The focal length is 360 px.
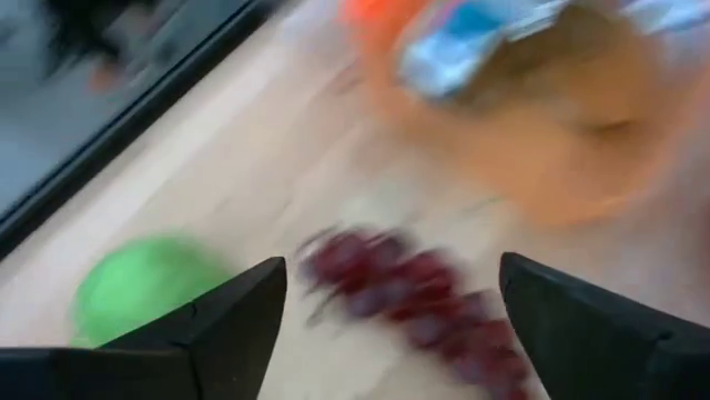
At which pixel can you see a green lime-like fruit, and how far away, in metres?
(139, 282), 0.196 metres

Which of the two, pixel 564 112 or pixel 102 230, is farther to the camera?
pixel 102 230

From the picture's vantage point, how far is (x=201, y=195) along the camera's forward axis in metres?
0.297

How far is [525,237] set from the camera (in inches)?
9.31

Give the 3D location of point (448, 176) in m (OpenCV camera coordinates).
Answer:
(0.067, -0.020, 0.264)

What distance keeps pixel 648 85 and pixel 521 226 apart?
0.339ft

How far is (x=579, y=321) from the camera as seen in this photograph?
72mm

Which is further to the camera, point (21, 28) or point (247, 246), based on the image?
point (21, 28)

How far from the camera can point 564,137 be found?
0.260m

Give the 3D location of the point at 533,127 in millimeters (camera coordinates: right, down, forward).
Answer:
(131, -57, 268)

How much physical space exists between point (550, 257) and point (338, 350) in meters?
0.148

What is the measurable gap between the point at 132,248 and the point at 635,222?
12.35 inches

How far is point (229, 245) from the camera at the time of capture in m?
0.274

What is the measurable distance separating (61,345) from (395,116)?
316 mm

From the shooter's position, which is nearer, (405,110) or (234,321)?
(234,321)

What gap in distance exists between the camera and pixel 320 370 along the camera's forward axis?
0.742ft

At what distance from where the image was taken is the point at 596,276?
0.220 meters

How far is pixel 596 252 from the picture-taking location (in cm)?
22.5
